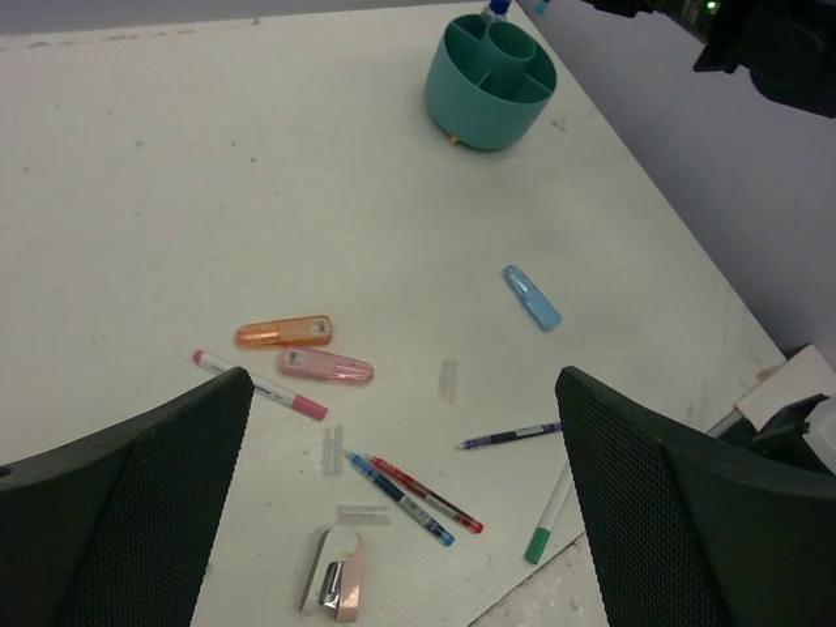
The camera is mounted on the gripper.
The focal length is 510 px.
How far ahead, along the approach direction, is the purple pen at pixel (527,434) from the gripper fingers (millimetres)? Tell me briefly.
Looks like 166 millimeters.
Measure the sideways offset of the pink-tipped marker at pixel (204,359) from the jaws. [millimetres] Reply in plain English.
178 millimeters left to line up with the pink-tipped marker at pixel (204,359).
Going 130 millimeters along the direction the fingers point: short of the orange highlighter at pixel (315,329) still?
Yes.
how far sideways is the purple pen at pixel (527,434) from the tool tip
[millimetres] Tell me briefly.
Maybe 108 millimeters right.
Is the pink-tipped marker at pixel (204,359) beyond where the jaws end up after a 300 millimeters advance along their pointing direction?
No.
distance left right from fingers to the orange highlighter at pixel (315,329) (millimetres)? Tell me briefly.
From here, 91 millimeters left.
